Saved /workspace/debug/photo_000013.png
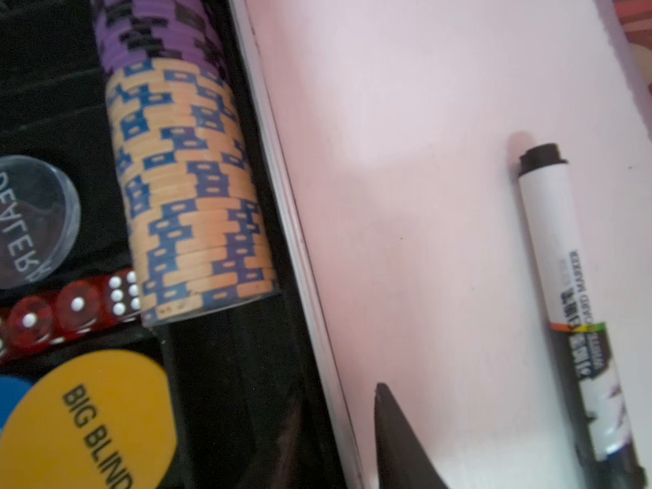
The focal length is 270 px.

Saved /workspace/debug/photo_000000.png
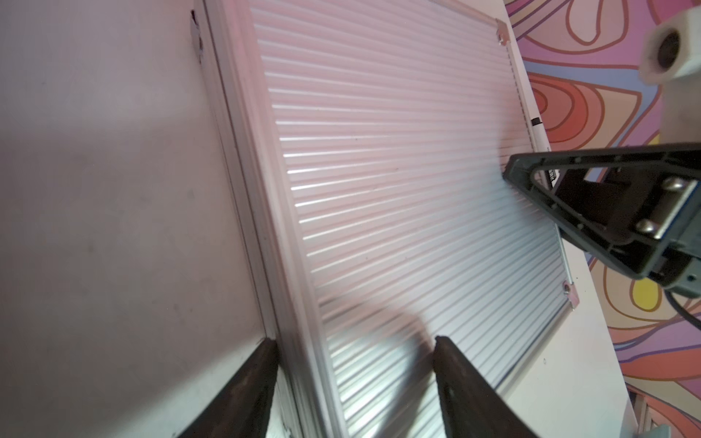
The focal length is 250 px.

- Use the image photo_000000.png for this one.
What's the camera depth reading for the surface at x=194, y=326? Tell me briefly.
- Approximately 107 millimetres.
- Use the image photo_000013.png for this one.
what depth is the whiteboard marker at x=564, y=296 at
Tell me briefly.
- It's 101 millimetres away.
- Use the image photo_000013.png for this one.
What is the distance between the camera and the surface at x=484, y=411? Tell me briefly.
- The camera is 106 millimetres from the surface at x=484, y=411.
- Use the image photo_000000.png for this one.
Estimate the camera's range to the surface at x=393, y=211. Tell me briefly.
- 94 millimetres, roughly.
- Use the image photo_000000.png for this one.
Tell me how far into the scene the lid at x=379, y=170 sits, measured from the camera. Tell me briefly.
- That's 93 millimetres.
